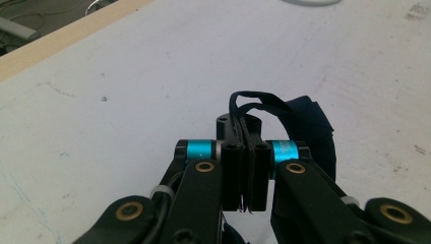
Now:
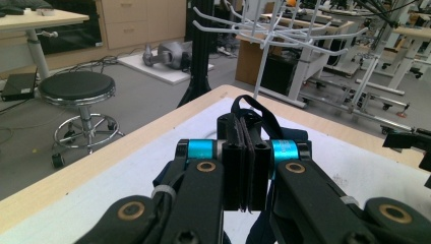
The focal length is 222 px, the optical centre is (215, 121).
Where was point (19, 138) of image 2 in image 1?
[52, 24]
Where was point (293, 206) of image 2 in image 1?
on the gripper
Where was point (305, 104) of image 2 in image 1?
out of view
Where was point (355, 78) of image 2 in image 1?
out of view
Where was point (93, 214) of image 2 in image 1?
[166, 24]
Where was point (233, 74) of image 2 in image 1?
out of view
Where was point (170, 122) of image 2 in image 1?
out of view
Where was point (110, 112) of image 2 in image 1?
out of view
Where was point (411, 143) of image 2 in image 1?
out of view
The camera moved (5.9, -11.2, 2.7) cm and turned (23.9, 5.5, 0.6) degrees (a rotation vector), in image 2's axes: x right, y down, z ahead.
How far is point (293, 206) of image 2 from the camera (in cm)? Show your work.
Match in image 1: it moves with the camera, so can't triangulate
Depth by eye ≈ 6.0 cm
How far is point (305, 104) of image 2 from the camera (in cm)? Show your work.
Match in image 1: out of view, so can't triangulate
Depth by eye ≈ 199.7 cm
